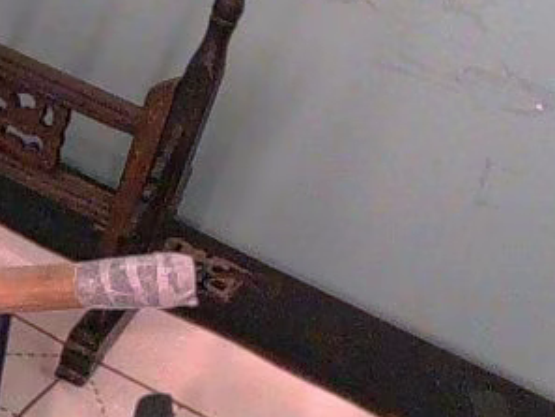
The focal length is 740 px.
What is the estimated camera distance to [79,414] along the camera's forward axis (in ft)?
0.99

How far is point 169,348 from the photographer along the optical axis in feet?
1.16

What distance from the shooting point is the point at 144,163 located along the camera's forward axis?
315 mm

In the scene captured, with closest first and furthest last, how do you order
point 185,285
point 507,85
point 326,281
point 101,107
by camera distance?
1. point 185,285
2. point 101,107
3. point 507,85
4. point 326,281

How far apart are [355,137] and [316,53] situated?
5.2 cm

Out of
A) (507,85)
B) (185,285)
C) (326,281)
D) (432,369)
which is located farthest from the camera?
(326,281)

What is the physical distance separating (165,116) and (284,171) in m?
0.14

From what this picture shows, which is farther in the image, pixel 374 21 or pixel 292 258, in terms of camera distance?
pixel 292 258

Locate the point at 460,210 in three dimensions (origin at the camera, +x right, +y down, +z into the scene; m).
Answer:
(0.103, 0.001, 0.412)

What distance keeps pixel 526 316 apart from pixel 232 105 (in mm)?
209

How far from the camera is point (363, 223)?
17.02 inches

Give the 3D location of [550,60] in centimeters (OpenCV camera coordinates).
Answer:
(13.8, -7.5, 36.8)

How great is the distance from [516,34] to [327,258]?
0.17 metres

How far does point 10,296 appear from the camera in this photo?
0.676 feet

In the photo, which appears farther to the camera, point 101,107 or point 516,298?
point 516,298

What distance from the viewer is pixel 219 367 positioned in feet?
1.17

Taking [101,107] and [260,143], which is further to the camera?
[260,143]

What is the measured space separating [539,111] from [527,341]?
0.454 ft

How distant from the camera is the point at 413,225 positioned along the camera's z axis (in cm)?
42.3

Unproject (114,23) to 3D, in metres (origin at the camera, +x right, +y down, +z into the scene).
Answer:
(-0.095, -0.109, 0.429)

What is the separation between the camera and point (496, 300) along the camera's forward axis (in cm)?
42.6

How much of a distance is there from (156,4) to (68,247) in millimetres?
145

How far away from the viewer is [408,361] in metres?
0.42
